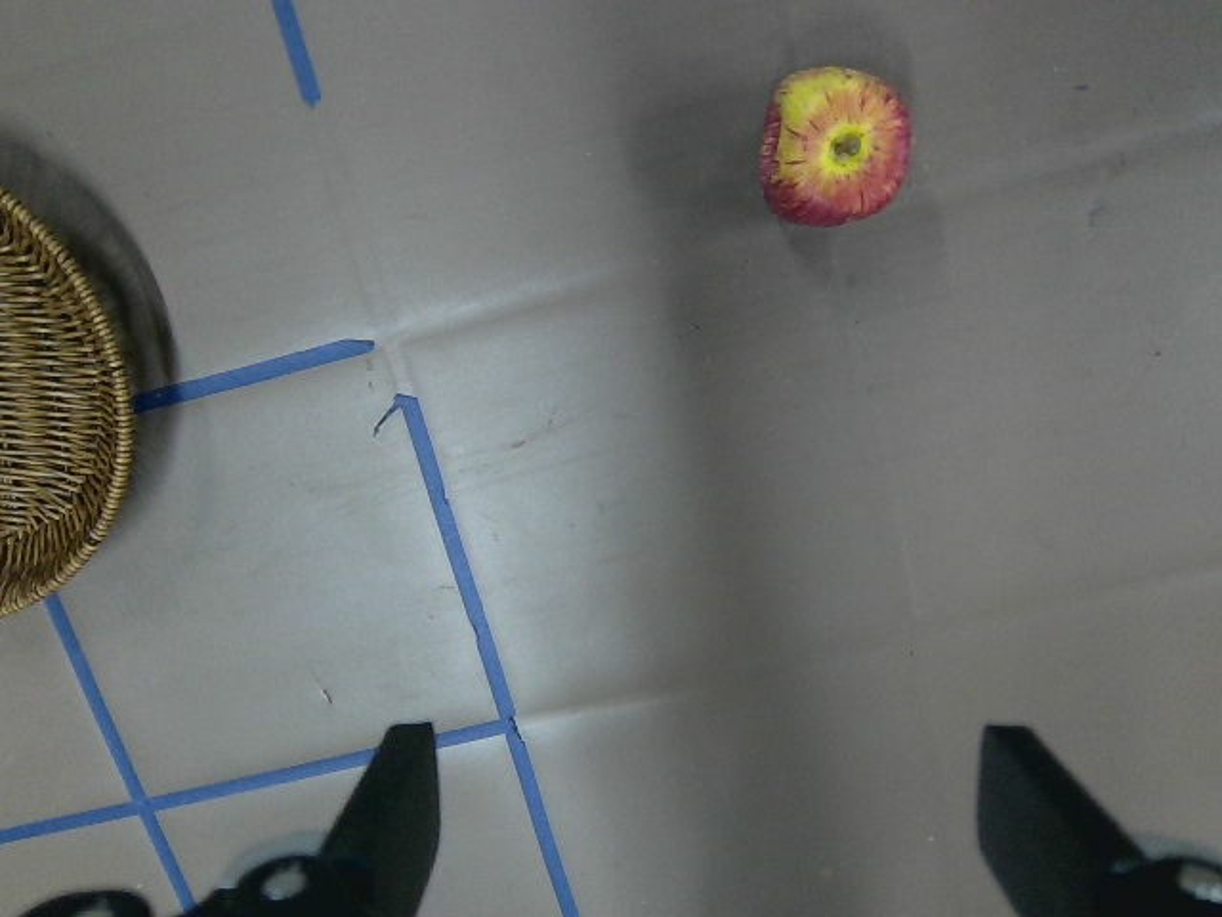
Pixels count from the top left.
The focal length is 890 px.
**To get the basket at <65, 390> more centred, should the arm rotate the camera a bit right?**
no

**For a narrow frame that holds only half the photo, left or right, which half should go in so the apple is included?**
right

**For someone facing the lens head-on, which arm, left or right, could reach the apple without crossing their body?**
left

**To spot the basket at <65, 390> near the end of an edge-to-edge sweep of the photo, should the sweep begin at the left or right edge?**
right

